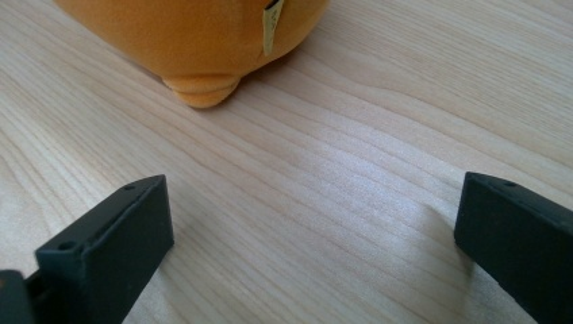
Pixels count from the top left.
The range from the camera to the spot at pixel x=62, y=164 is 4.4 inches.
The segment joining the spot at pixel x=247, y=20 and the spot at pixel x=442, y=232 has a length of 3.7 inches.
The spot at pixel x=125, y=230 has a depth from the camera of 2.5 inches.
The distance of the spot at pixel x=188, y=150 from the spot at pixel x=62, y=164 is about 1.9 inches.
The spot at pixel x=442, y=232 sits 3.9 inches from the camera.
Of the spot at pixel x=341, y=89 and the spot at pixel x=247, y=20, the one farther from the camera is the spot at pixel x=341, y=89.
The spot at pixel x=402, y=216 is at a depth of 4.0 inches.
